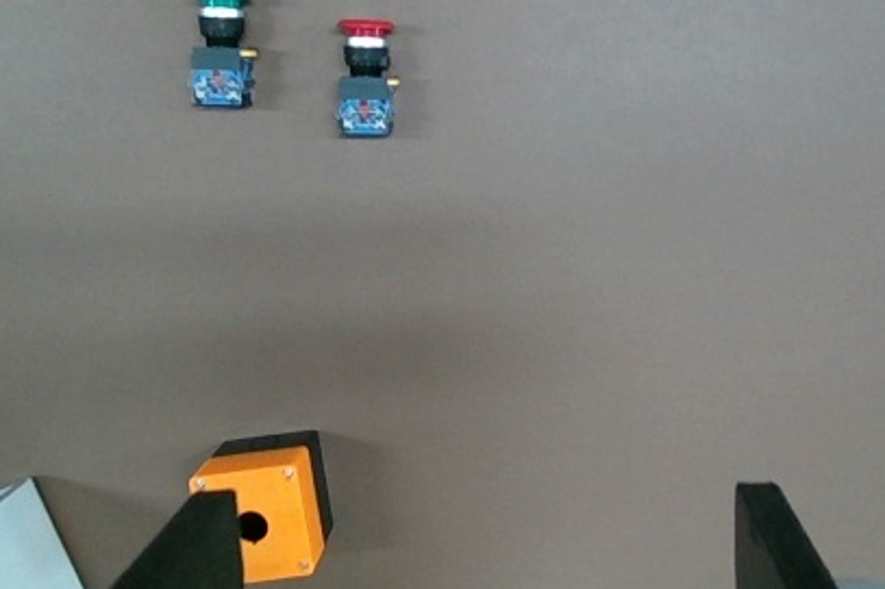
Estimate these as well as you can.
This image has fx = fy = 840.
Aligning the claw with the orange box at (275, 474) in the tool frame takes 16 cm left and 17 cm down.
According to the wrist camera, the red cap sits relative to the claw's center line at 12 cm up.
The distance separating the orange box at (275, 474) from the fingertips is 45 cm.
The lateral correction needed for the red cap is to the left.
